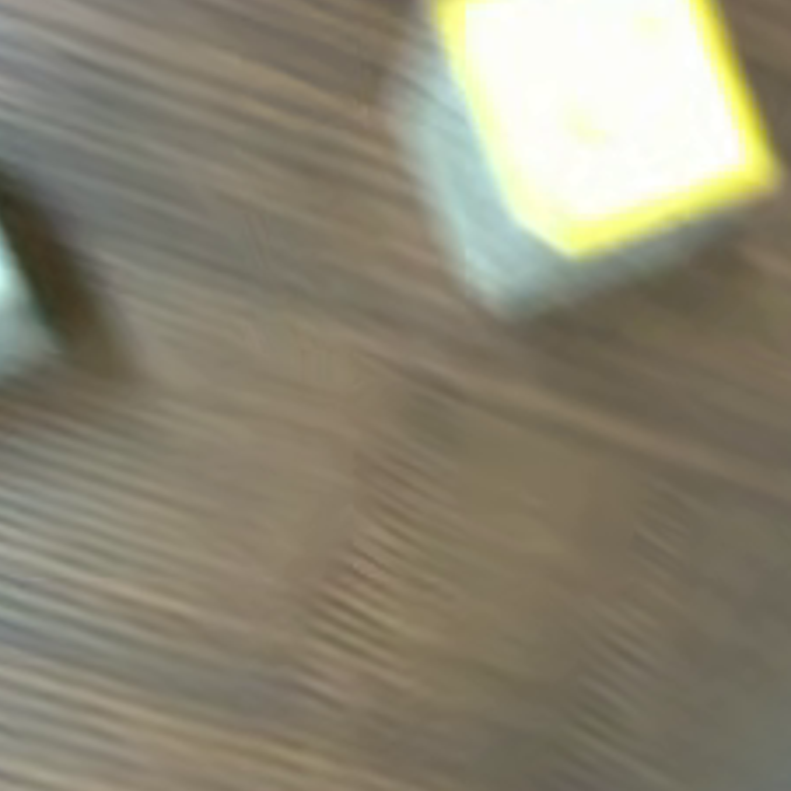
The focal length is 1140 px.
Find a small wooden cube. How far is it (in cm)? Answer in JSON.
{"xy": [579, 120], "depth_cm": 12.7}
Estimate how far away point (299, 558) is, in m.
0.147
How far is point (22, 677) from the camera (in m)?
0.138
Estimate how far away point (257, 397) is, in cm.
14.6
